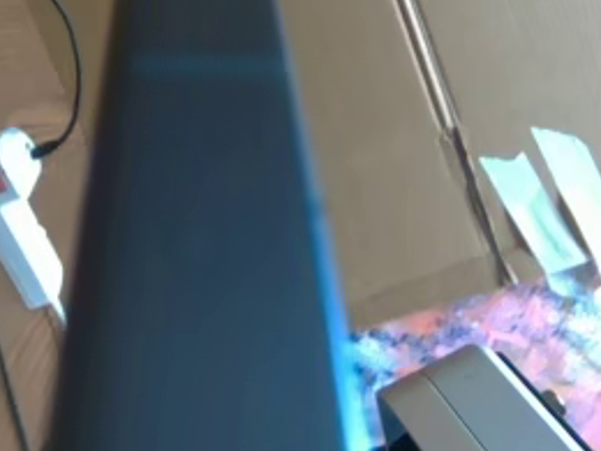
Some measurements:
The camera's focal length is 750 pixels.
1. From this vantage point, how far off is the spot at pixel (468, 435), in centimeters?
Its depth is about 15.0 cm.
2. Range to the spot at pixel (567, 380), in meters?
Looks like 1.117 m.
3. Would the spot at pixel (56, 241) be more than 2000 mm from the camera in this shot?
No
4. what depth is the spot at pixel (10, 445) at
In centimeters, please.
Looks like 52.0 cm.
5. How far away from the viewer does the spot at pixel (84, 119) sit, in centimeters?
It's 95.6 cm away.
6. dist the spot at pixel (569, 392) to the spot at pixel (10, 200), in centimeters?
Straight line: 84.0 cm.
